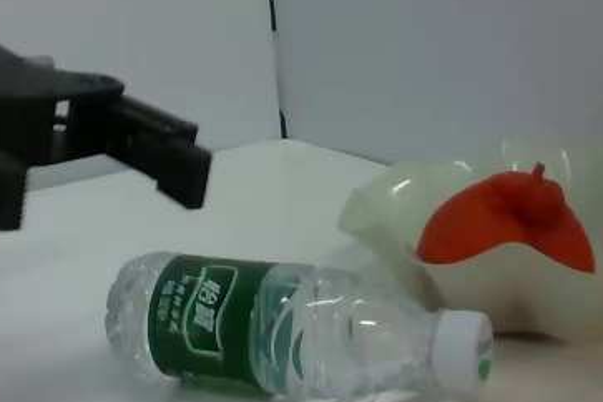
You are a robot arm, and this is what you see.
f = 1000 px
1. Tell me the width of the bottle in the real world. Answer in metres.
~0.057 metres
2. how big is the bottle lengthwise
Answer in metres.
~0.177 metres
